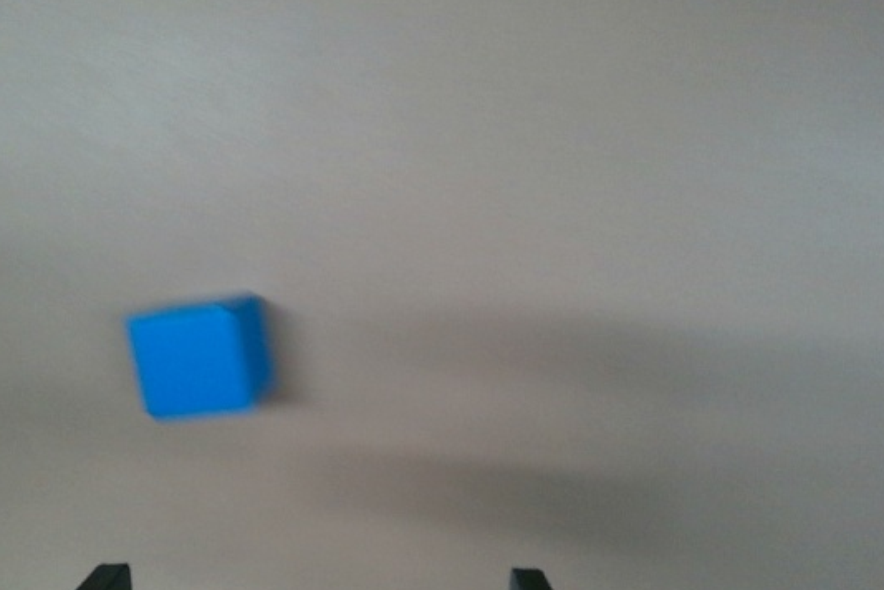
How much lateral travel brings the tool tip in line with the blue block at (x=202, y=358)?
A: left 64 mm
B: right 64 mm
A
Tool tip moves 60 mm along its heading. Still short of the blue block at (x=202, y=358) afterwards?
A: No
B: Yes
B
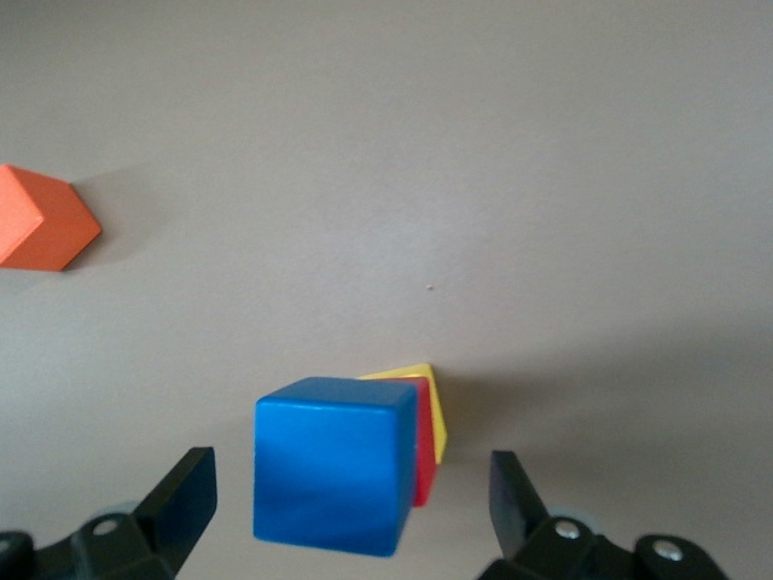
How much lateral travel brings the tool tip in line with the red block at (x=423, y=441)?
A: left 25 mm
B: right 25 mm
B
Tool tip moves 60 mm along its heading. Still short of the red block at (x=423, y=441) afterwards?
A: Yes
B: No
B
